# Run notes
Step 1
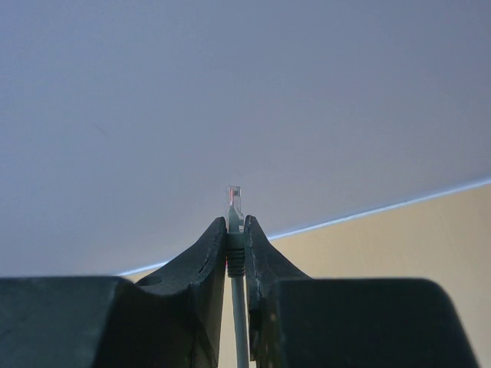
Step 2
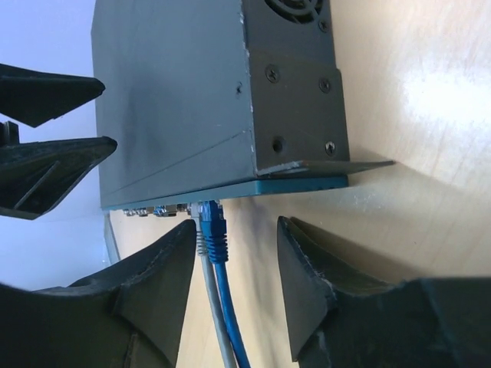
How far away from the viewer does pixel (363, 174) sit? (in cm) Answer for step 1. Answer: 41.2
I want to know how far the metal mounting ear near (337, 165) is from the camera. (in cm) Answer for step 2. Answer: 8.7
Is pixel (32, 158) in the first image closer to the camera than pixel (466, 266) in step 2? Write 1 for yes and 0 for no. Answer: 0
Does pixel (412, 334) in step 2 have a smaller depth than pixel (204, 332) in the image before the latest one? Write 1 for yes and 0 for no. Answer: 1
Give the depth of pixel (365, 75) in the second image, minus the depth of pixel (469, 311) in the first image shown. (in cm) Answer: -23.4
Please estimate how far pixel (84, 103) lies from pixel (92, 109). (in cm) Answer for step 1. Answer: 0.9
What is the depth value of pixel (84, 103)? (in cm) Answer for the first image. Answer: 32.9
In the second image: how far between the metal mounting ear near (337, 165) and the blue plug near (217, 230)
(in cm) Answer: 8.5
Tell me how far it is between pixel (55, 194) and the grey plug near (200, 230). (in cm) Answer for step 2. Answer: 13.8
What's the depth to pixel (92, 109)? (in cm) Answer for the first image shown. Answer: 33.5
